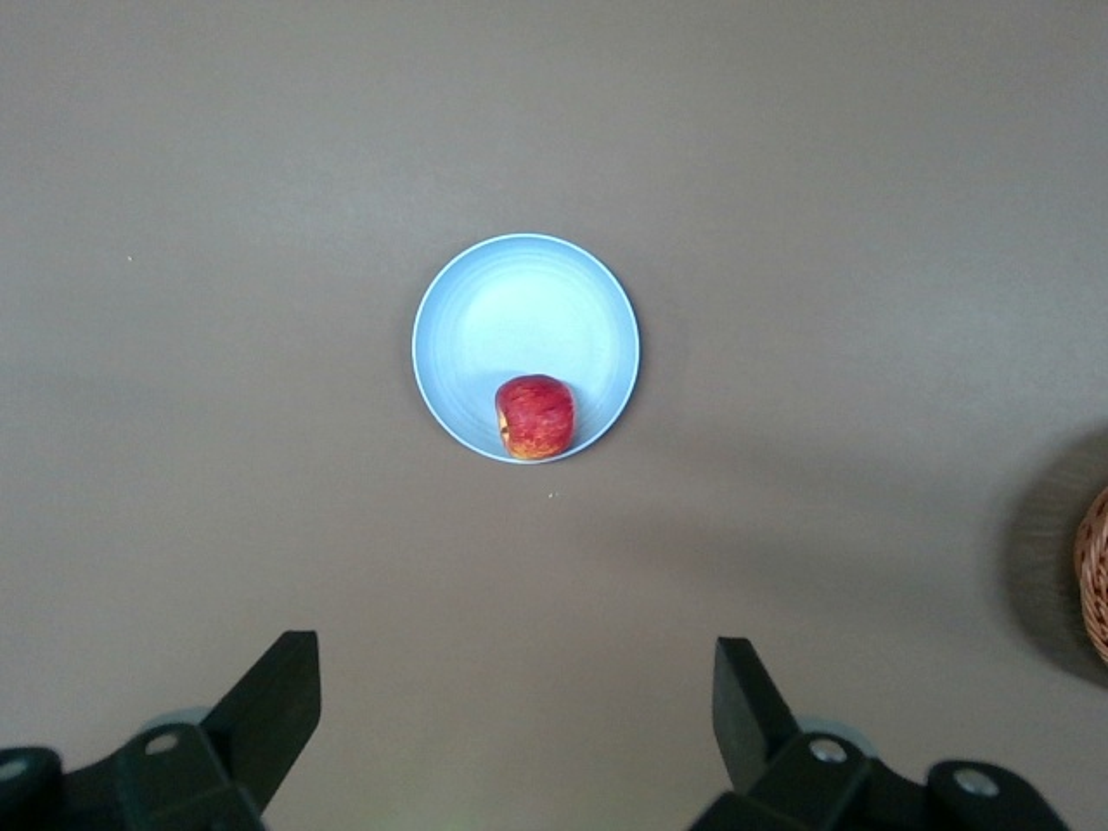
[request] Give me the direct distance from the apple at [537, 414] to the blue plate at [525, 303].
[reply] 11.5 centimeters
[request] Verify: width of the apple at [537, 414] > 10 centimeters? (yes/no)
[reply] no
[request] Let me know the depth of the blue plate at [525, 303].
[reply] 60.1 centimeters
[request] Distance of the apple at [537, 414] from the lens?
[reply] 54.5 centimeters
